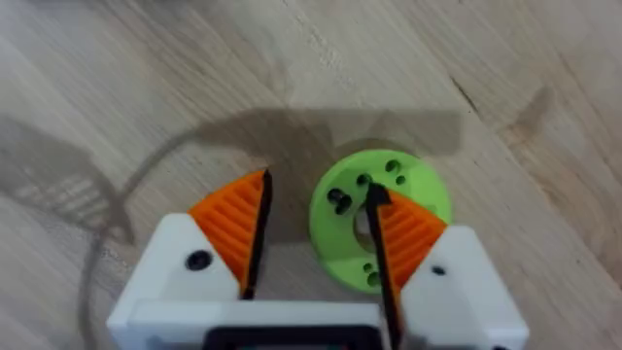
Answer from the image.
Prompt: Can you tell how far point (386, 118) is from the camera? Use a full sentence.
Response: The camera sees point (386, 118) at a depth of 22.3 centimeters.

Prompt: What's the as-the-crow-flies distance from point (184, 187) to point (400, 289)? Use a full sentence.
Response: The distance separating point (184, 187) and point (400, 289) is roughly 14.8 centimeters.

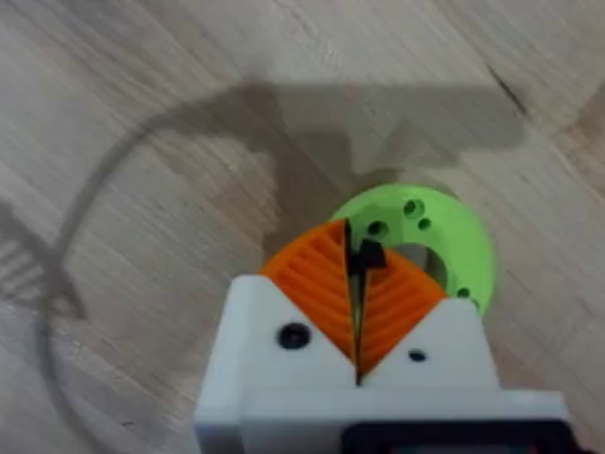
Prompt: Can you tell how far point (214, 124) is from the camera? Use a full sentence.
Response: The camera sees point (214, 124) at a depth of 21.0 centimeters.

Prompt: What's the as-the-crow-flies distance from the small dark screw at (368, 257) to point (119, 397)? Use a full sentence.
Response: The distance separating the small dark screw at (368, 257) and point (119, 397) is roughly 14.6 centimeters.

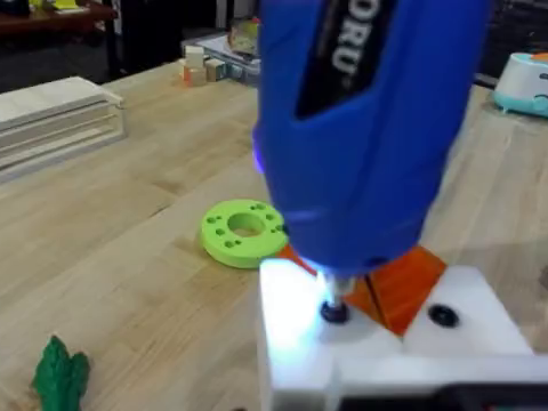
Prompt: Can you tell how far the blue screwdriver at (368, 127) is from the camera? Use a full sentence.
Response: The camera sees the blue screwdriver at (368, 127) at a depth of 9.5 centimeters.

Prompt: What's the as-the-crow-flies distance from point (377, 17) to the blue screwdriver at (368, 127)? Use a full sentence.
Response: The distance separating point (377, 17) and the blue screwdriver at (368, 127) is roughly 2.2 centimeters.

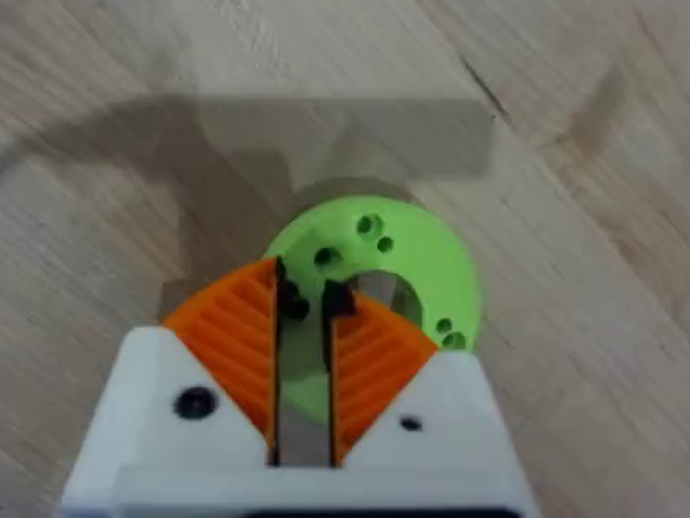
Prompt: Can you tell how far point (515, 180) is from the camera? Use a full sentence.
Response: The camera sees point (515, 180) at a depth of 23.7 centimeters.

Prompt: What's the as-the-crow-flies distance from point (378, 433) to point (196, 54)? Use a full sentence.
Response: The distance separating point (378, 433) and point (196, 54) is roughly 14.1 centimeters.

